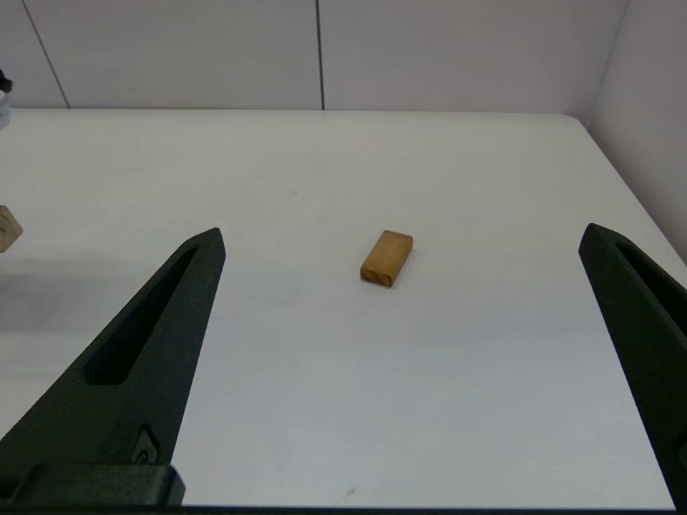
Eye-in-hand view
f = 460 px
Compute the depth of the surface at (137, 260) in camera coordinates. Roughly is fine.
Answer: 0.41 m
how far is the surface at (404, 393) from the surface at (315, 297) in real life
Roughly is fine.
Answer: 0.11 m
In terms of distance from the camera, by what margin does the surface at (103, 303) exceed the surface at (404, 393)? Roughly is fine.
Answer: 0.07 m
Where along the depth axis is the surface at (24, 241), counting from the camera? Roughly is fine.
Answer: 0.43 m
Estimate the distance from the camera to the surface at (424, 152). Roughly is fine.
Answer: 0.56 m
nearer the camera? the surface at (315, 297) or the surface at (418, 376)
Answer: the surface at (418, 376)
